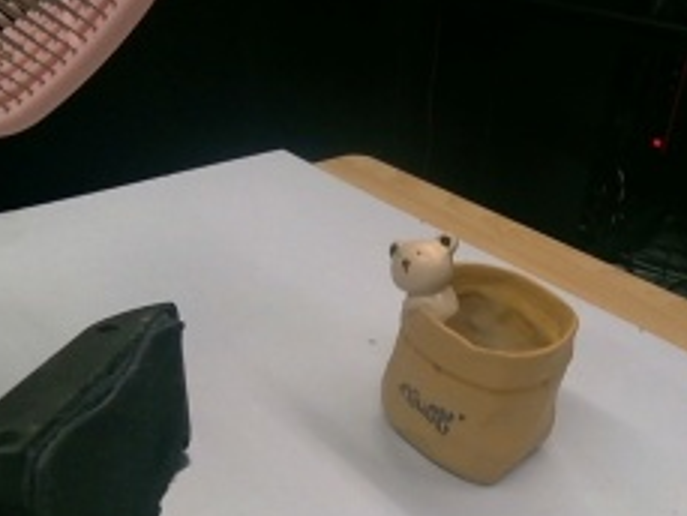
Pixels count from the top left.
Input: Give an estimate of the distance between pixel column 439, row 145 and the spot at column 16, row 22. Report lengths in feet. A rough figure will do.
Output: 5
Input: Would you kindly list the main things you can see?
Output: Tan pot with bear figure, pink slatted object, dark gripper part, white-topped table
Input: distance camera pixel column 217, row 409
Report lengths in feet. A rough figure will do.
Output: 1
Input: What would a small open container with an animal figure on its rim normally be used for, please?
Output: Holding small plants or items
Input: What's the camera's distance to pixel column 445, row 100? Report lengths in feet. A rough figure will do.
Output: 5
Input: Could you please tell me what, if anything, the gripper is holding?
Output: Nothing
